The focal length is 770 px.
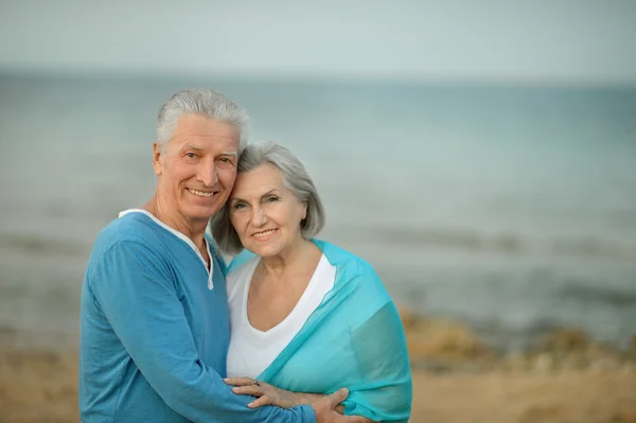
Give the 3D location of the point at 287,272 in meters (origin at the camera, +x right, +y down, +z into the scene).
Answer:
(-0.10, 0.21, 2.61)

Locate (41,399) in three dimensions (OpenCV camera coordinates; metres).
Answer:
(-2.09, 1.42, 5.83)

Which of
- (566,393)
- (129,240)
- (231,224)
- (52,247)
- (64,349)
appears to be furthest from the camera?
(52,247)

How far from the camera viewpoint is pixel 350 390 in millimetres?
2451

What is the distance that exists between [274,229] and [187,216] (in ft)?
1.10

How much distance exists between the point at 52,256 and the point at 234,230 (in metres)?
7.70

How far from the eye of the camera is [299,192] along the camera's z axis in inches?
101

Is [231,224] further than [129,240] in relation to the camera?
Yes

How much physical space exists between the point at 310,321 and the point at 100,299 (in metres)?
0.68

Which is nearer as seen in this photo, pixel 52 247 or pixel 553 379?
pixel 553 379

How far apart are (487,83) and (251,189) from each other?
31.9ft

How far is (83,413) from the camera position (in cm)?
230

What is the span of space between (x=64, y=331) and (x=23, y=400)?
2.31 m

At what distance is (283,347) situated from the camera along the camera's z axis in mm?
2447

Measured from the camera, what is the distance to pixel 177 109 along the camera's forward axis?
2.25 m

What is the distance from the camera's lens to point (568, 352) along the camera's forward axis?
25.3 feet

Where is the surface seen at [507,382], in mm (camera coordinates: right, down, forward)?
(1563, 1410, 6355)

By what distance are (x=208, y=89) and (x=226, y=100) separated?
6cm

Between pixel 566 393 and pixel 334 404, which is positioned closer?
pixel 334 404

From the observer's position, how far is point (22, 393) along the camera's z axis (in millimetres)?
5949

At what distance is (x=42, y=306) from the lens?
849 cm

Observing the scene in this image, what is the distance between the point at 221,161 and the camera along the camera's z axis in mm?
2330

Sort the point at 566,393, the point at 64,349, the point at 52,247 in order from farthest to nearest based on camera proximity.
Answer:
the point at 52,247
the point at 64,349
the point at 566,393
